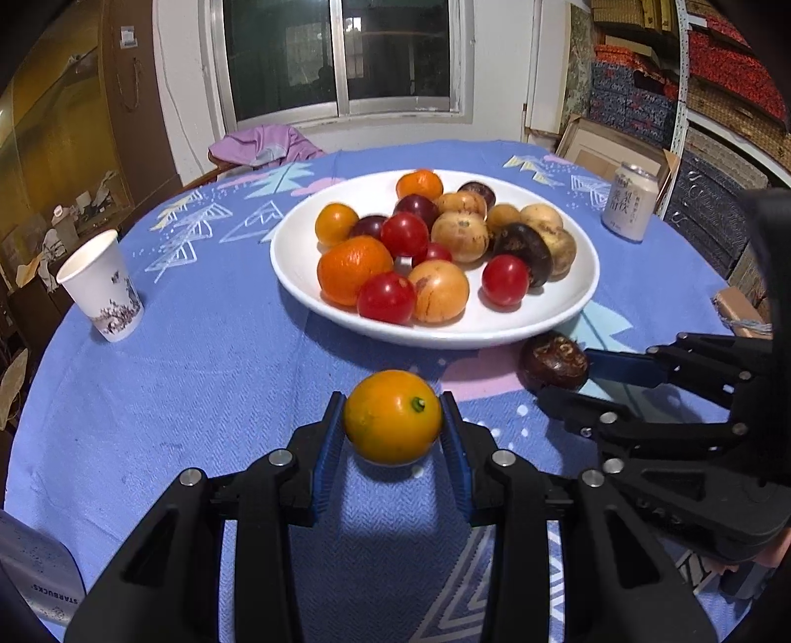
> Compare the depth of the wide white ceramic plate and the small round orange citrus fruit. Which is farther?
the wide white ceramic plate
> how wide would u say the small round orange citrus fruit is
36 millimeters
